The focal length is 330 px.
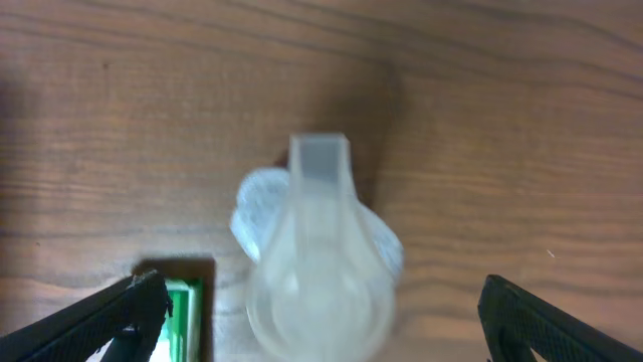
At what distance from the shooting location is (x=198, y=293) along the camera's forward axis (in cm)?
23.0

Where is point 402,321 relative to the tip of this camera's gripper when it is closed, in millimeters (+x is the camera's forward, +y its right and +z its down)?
(150, 63, 72)

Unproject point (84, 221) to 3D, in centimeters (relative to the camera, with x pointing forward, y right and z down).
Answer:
(23.7, -17.1, 3.1)

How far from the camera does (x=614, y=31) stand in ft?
0.780

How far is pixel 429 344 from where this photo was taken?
0.247m

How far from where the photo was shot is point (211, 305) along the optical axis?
0.242m

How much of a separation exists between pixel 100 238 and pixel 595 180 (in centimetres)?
37.0

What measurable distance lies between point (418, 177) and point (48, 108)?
0.272 m

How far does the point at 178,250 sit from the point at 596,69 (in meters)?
0.336

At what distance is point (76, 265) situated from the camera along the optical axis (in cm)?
23.8

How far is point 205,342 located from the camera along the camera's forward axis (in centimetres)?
24.3

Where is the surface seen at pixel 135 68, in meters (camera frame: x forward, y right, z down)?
(0.232, -0.132, -0.079)

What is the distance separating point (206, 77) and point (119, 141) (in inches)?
3.08

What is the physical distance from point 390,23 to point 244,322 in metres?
0.244

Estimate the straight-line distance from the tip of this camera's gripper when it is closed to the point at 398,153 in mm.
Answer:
165

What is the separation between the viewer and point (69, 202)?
0.773 ft

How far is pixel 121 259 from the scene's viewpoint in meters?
0.238

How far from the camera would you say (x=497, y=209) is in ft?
0.795

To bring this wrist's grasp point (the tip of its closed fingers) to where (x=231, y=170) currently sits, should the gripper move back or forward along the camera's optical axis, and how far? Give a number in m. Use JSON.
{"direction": "forward", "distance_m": 0.142}

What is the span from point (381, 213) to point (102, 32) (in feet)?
0.783

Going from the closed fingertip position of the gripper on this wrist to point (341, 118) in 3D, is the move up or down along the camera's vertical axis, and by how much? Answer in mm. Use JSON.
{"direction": "up", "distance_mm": 79}

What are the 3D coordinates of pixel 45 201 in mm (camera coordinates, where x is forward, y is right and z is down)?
(235, -199, 16)
